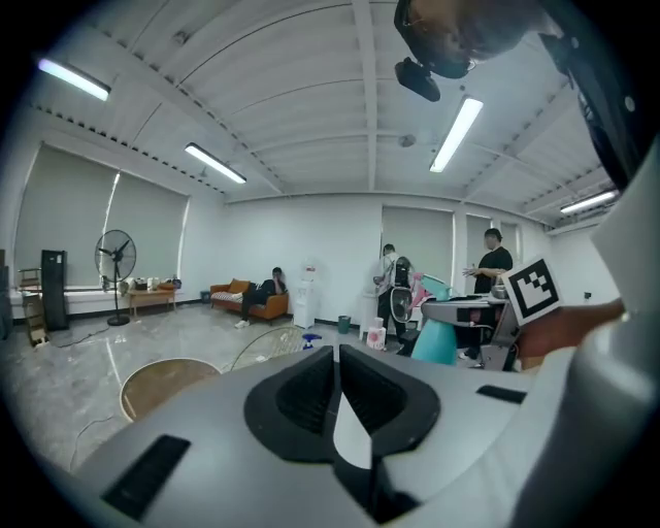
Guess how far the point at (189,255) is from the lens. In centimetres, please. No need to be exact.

279

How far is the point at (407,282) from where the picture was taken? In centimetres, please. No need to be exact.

206

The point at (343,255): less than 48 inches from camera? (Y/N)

N

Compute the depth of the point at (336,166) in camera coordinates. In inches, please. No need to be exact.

93

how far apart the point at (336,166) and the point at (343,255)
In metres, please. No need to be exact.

1.60

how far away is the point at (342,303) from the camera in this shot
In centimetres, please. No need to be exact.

292

